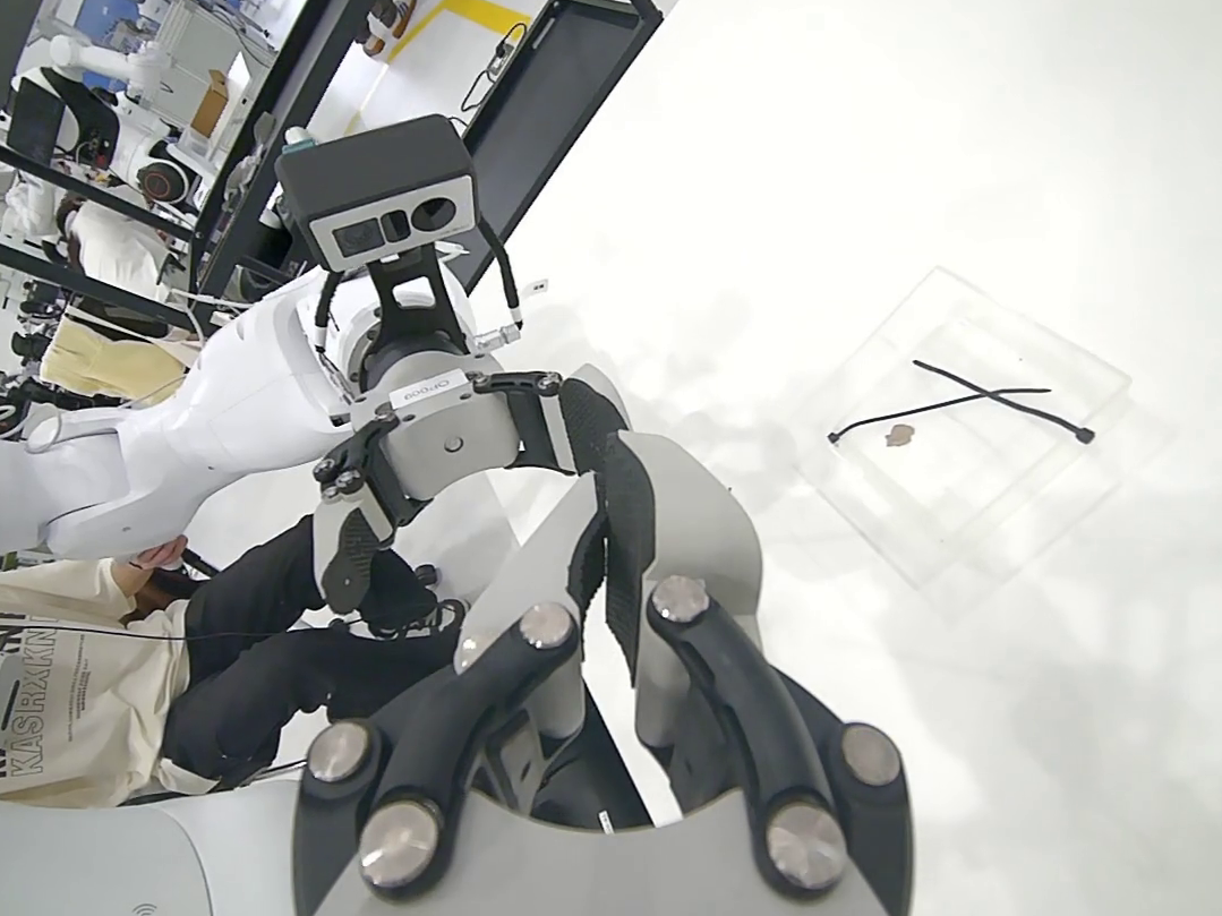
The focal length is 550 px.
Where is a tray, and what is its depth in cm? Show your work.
Position in the image: (939, 518)
Endpoints: (869, 540), (1060, 335)
Size in pixels = sqrt((1060 - 869)**2 + (540 - 335)**2) = 280 px
True size ~ 12.8 cm
Distance from the camera = focal length * true size / size in pixels = 550 * 12.8 / 280 = 25.1 cm
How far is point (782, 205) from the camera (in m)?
0.350
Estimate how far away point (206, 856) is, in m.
0.308
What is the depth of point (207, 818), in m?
0.333
